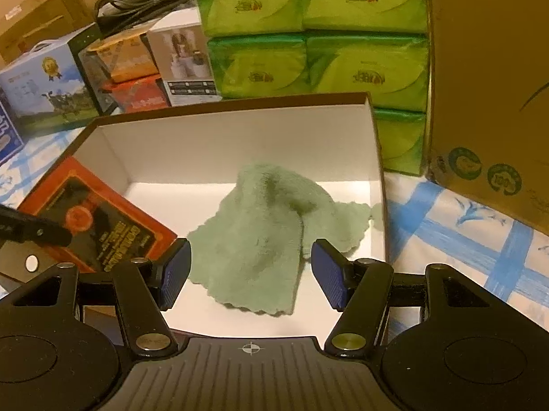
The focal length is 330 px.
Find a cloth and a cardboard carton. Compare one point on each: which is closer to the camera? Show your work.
Cloth: at (269, 240), depth ≈ 28.9 cm
Cardboard carton: at (519, 80), depth ≈ 19.9 cm
Depths: 19.9 < 28.9
Answer: cardboard carton
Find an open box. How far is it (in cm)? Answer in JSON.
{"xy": [233, 133], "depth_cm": 36.6}
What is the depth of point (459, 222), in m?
0.28
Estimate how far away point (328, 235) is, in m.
0.29
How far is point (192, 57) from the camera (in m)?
0.46
